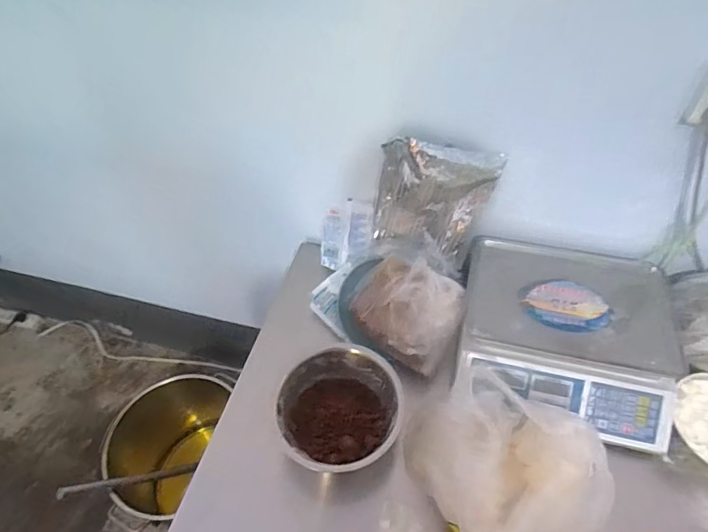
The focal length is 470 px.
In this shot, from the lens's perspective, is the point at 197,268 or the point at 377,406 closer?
the point at 377,406

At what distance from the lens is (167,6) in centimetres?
140.2

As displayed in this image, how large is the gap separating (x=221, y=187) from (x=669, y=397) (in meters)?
1.48

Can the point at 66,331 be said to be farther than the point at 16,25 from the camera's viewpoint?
Yes

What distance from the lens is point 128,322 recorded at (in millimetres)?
1869

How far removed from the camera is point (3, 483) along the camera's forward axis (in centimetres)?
158.2

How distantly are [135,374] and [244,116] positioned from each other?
3.454 ft

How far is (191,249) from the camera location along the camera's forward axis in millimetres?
1807

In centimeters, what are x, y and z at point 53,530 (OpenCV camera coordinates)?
(-91.9, 80.9, 143.0)

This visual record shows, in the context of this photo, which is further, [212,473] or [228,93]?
[228,93]

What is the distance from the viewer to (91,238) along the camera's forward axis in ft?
6.00

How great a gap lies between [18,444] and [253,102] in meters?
1.47

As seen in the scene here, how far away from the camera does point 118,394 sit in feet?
5.72

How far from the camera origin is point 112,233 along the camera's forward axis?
1.82m

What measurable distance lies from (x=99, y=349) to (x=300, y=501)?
1346 mm

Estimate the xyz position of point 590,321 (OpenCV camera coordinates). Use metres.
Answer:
(0.400, 0.093, 0.791)

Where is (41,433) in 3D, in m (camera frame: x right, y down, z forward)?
(-1.118, 0.598, 1.675)

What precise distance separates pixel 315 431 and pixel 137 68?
1272 millimetres

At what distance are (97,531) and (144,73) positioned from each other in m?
1.41

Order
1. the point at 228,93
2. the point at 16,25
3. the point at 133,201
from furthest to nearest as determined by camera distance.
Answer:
the point at 133,201
the point at 228,93
the point at 16,25

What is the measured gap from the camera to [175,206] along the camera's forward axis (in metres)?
1.76

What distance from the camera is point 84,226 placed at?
71.29 inches

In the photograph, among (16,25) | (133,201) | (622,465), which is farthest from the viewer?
(133,201)
